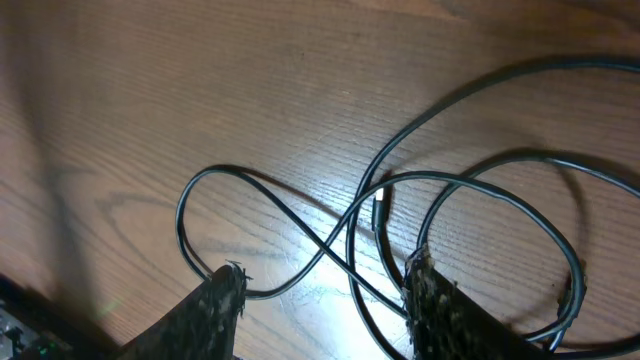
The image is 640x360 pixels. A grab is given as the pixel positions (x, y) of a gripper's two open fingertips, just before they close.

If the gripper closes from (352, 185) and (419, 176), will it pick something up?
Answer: No

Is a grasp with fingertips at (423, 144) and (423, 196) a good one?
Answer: Yes

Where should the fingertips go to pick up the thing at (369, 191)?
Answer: [[387, 162], [406, 191]]

